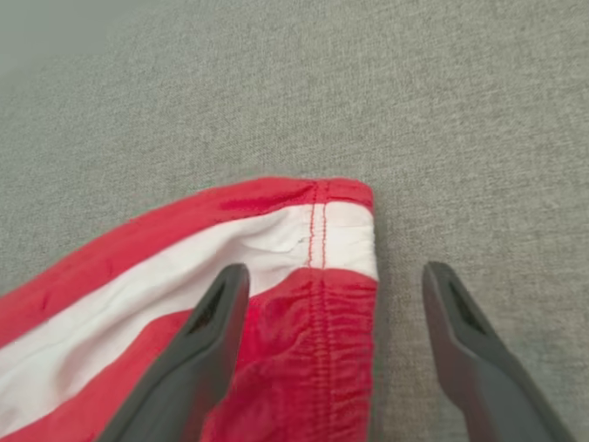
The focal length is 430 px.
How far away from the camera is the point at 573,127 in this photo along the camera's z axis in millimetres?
126

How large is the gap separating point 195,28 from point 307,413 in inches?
8.11

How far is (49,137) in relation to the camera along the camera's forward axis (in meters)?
0.260

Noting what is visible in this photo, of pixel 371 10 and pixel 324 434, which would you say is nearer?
pixel 324 434

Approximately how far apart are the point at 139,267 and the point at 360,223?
0.210 feet

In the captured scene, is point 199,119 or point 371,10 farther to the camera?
point 199,119

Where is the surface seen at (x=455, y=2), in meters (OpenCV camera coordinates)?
(0.062, -0.084, 0.162)

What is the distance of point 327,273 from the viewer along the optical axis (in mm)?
112

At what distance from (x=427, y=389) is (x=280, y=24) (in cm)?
16.9

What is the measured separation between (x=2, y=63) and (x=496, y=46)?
84.3 cm

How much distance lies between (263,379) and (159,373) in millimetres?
35

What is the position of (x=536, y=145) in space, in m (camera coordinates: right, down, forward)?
(0.075, -0.024, 0.129)

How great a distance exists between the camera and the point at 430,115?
149mm

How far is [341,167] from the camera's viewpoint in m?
0.158

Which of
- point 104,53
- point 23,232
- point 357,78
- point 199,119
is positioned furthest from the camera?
point 104,53

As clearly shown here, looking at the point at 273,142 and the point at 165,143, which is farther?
the point at 165,143

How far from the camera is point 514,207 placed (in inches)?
4.94

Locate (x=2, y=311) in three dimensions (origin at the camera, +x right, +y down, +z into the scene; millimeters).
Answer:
(-92, 29, 139)

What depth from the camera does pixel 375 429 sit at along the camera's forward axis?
12.3cm

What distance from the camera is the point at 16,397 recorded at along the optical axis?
0.117 meters

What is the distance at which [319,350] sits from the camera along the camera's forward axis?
105mm

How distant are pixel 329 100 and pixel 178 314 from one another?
0.102 m

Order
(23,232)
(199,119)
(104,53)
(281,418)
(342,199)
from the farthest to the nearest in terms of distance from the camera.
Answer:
1. (104,53)
2. (23,232)
3. (199,119)
4. (342,199)
5. (281,418)
